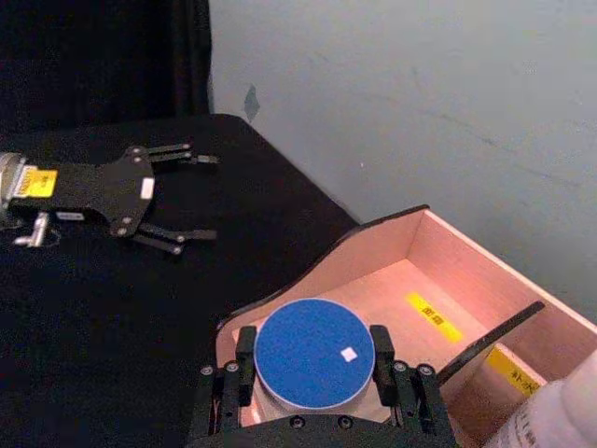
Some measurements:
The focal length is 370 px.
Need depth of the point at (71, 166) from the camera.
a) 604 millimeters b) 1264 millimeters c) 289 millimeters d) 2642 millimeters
c) 289 millimeters
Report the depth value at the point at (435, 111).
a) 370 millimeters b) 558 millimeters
a) 370 millimeters
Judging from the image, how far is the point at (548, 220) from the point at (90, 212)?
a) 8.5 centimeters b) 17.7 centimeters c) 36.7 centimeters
c) 36.7 centimeters
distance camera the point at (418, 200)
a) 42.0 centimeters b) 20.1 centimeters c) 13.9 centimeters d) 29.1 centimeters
a) 42.0 centimeters
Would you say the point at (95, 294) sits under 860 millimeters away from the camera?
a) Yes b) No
a) Yes
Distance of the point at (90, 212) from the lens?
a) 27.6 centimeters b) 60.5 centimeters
a) 27.6 centimeters
